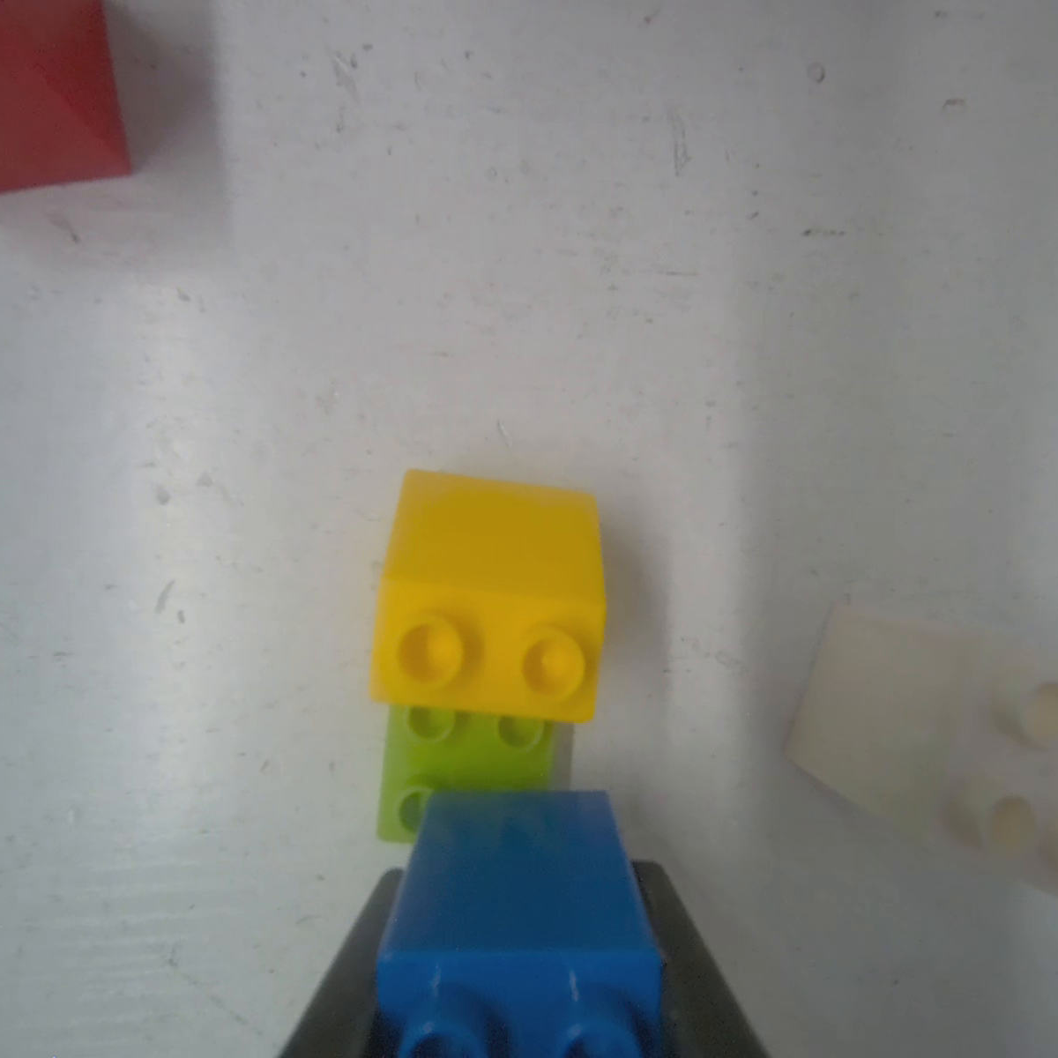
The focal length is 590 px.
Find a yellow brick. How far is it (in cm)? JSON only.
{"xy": [488, 596], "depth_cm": 8.3}
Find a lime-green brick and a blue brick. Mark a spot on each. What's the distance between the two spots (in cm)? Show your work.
Lime-green brick: pixel (466, 758), depth ≈ 10.0 cm
Blue brick: pixel (517, 878), depth ≈ 7.8 cm
Difference across the image ≈ 1.0 cm
Depth difference = 10.0 − 7.8 = 2.2 cm
Distance = √(difference across the image² + depth difference²) = √(1.0² + 2.2²) = 2.4 cm
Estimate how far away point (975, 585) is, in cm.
12.2
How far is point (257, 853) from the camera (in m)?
0.113
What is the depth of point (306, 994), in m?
0.115
